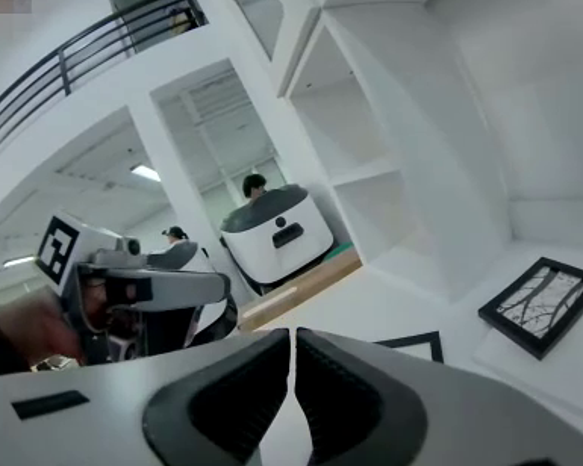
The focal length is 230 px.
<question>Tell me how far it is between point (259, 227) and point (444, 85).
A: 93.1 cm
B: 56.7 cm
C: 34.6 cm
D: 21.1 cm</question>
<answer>A</answer>
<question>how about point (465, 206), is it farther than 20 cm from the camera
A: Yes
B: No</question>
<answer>A</answer>
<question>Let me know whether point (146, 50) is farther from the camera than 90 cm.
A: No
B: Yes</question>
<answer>B</answer>
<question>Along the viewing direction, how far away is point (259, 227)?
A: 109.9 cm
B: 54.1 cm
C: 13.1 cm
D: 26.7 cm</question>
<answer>A</answer>
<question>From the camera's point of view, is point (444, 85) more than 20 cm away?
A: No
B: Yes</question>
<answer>B</answer>
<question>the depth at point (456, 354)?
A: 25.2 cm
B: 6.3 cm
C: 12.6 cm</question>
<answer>A</answer>
